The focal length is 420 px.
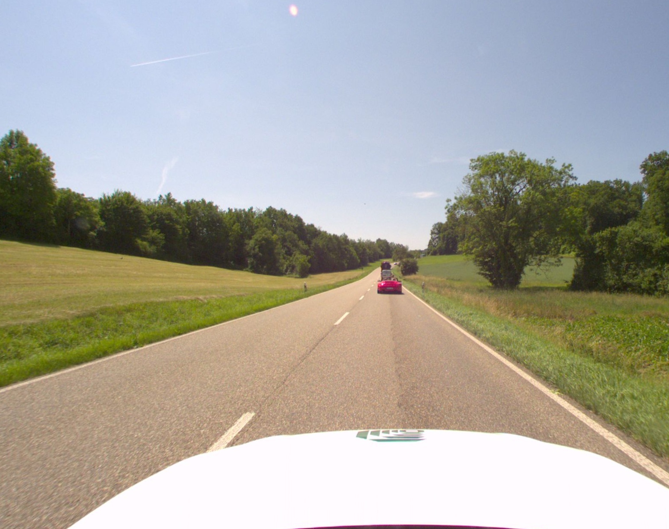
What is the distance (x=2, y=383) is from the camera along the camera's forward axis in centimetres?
639

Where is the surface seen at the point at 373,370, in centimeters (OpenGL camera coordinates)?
(66, -166, -657)

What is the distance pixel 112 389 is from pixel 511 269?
58449 millimetres

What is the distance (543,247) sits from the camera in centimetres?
5523

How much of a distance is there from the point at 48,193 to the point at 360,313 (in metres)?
72.0

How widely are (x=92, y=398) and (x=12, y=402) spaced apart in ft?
2.77

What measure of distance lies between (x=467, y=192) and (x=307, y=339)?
192ft

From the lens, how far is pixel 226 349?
887 cm

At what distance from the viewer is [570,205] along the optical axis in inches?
1975

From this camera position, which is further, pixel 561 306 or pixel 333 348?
pixel 561 306

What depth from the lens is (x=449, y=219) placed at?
57594 mm

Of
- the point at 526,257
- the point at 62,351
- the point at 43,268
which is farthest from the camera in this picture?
the point at 526,257

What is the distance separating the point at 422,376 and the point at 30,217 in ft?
268

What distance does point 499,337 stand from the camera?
28.9 feet

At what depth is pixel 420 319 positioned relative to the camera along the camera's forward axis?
45.2 feet

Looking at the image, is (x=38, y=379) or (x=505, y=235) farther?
(x=505, y=235)

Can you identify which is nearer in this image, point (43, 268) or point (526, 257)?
point (43, 268)

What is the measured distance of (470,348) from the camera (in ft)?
27.3

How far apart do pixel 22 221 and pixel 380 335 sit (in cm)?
7994

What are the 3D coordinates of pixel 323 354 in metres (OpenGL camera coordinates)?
(-0.13, -1.68, -7.93)

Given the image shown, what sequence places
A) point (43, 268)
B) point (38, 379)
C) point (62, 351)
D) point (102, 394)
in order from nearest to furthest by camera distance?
point (102, 394) → point (38, 379) → point (62, 351) → point (43, 268)

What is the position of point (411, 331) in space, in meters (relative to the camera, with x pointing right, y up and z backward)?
(2.12, -1.75, -10.86)

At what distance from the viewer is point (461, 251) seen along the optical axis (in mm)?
60065
